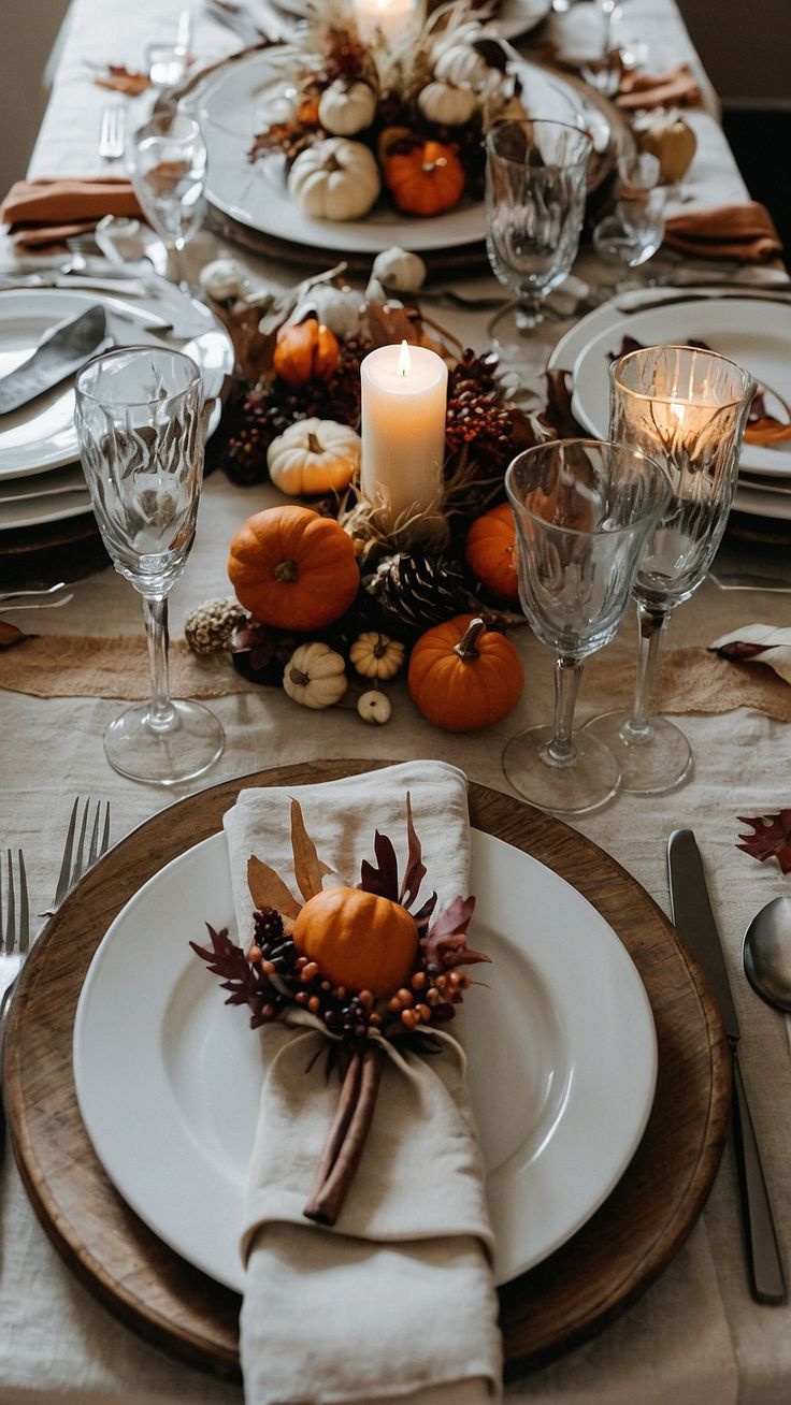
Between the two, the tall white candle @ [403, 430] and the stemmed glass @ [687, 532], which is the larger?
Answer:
stemmed glass
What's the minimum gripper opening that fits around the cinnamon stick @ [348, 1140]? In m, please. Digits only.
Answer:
0.015
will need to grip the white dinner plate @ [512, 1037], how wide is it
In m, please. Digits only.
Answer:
0.265
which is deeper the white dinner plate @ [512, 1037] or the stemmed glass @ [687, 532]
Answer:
stemmed glass
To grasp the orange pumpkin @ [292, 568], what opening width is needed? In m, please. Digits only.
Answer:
0.076
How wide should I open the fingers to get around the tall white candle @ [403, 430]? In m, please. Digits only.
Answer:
0.047
